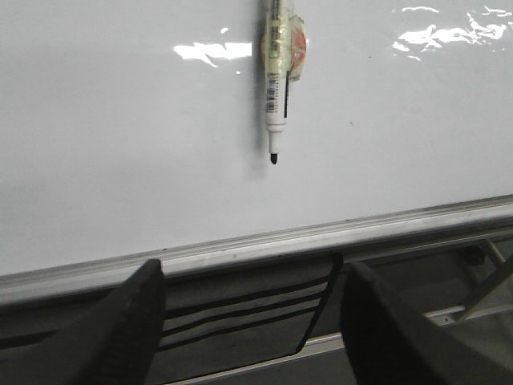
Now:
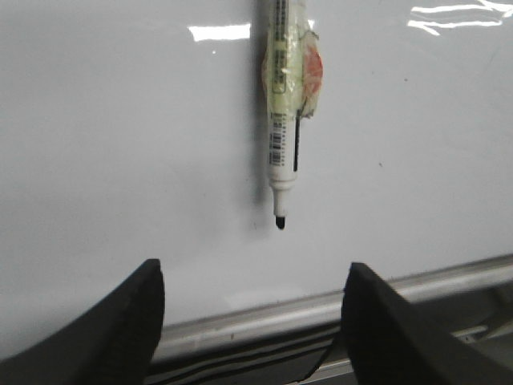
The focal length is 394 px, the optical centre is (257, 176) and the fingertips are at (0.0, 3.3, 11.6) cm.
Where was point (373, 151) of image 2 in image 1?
[346, 113]
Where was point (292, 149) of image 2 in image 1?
[283, 100]
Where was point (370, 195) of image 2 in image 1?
[345, 147]
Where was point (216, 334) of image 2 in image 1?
[222, 253]
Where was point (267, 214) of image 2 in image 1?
[264, 156]
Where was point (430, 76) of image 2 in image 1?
[389, 55]
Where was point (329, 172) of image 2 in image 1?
[313, 127]
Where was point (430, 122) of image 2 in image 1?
[389, 91]
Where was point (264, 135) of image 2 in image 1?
[262, 95]
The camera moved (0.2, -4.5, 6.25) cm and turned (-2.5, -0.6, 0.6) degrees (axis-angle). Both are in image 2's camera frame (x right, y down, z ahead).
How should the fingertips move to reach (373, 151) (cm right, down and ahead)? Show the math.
In image 1: (346, 113)
Lens distortion: small
Without the rotation = (346, 113) rotated by (2.5, 0.6, -0.6) degrees = (350, 94)
Shift in y = 94 - 151 = -57 px
Pixels from centre = 94 - 176 = -82 px
Depth = (focal length * move down - pixels from centre * move ahead) / shift = (394 * (-4.5) - (-82) * 6.25) / (-57) = (-1773 - (-512.5)) / (-57) = -1260.5 / (-57) = 22.1 cm
Right of the camera = (x - centre x) * depth / focal length = (373 - 257) * 22.1 / 394 = 6.5 cm
Down from the camera = (y - centre y) * depth / focal length = (151 - 176) * 22.1 / 394 = -1.4 cm
From the fingertips = (right, down, depth) - fingertips = (6.5, -1.4, 22.1) - (0.0, 3.3, 11.6) = (6.5, -4.7, 10.5) cm
Between the fingers? no
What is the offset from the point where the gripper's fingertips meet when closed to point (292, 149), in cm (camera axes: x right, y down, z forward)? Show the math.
In image 1: (283, 100)
Lens distortion: small
Without the rotation = (283, 100) rotated by (2.5, 0.6, -0.6) degrees = (287, 82)
Shift in y = 82 - 149 = -67 px
Pixels from centre = 82 - 176 = -94 px
Depth = (focal length * move down - pixels from centre * move ahead) / shift = (394 * (-4.5) - (-94) * 6.25) / (-67) = (-1773 - (-587.5)) / (-67) = -1185.5 / (-67) = 17.7 cm
Right of the camera = (x - centre x) * depth / focal length = (292 - 257) * 17.7 / 394 = 1.6 cm
Down from the camera = (y - centre y) * depth / focal length = (149 - 176) * 17.7 / 394 = -1.2 cm
From the fingertips = (right, down, depth) - fingertips = (1.6, -1.2, 17.7) - (0.0, 3.3, 11.6) = (1.6, -4.5, 6.1) cm
Between the fingers? no
